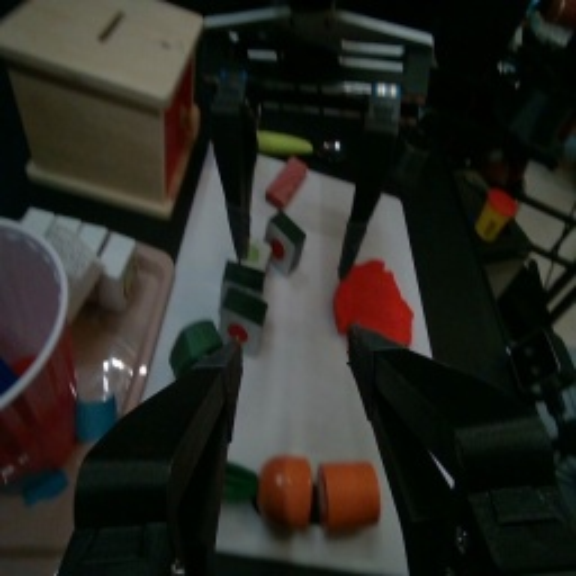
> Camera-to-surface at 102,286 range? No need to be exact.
11 in.
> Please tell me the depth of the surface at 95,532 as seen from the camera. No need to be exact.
3 in.
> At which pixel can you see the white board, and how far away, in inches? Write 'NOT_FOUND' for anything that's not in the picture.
307,383, 12 in
